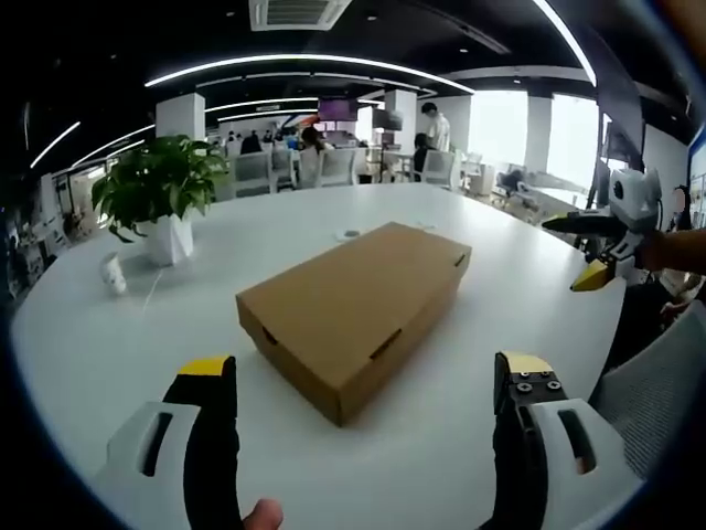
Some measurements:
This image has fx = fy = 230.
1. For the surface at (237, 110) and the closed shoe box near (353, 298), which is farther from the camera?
the surface at (237, 110)
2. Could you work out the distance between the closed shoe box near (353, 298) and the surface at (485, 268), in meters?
0.353 m
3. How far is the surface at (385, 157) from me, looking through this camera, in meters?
3.995 m
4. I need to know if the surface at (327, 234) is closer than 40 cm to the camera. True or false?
false
